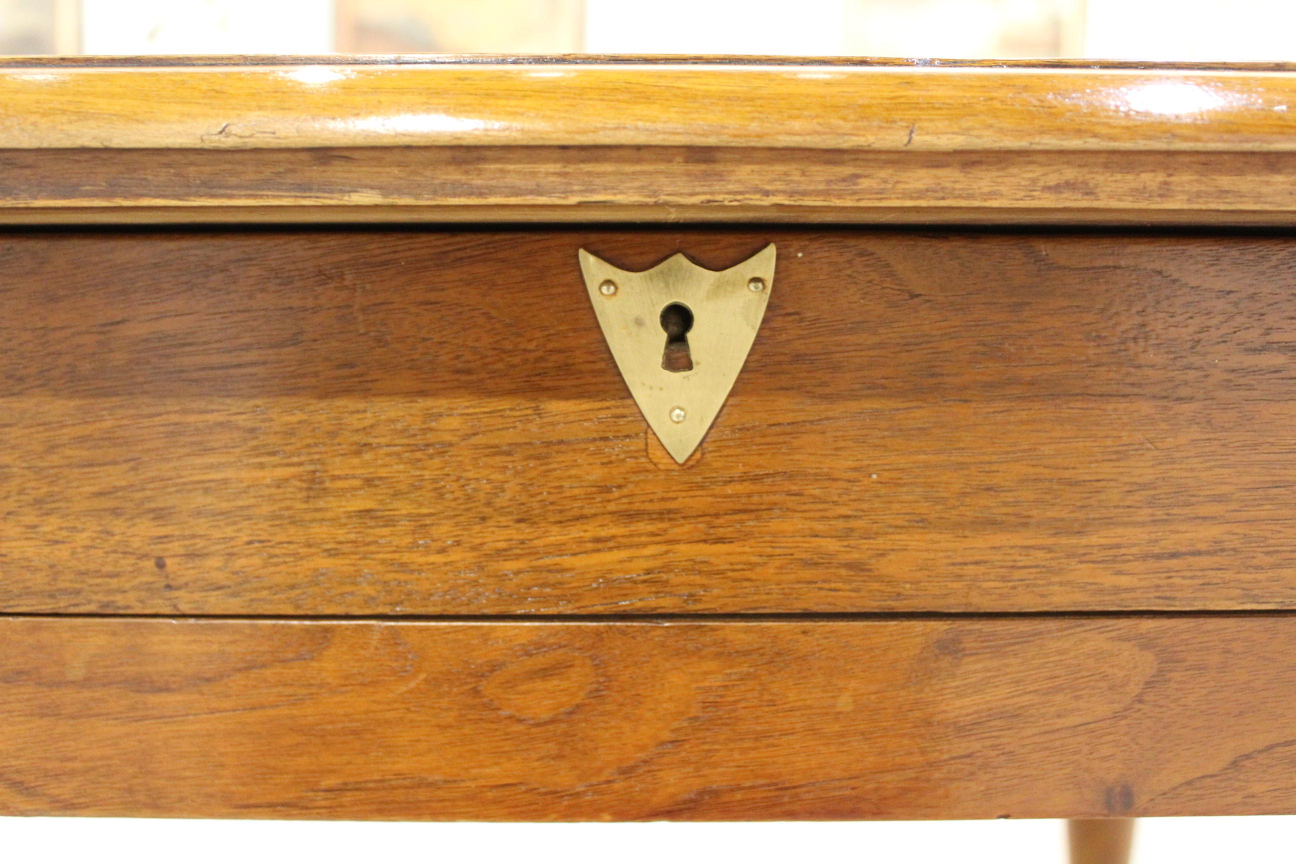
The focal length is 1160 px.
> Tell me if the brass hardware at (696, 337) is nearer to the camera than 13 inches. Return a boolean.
True
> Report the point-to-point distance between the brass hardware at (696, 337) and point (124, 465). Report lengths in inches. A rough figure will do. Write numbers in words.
Five inches.
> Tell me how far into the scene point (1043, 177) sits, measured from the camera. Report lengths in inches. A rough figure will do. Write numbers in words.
Nine inches.
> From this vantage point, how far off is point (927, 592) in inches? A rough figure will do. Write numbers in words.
Ten inches.
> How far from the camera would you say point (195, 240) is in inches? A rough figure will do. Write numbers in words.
Ten inches.
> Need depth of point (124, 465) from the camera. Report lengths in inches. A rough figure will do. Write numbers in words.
Ten inches.
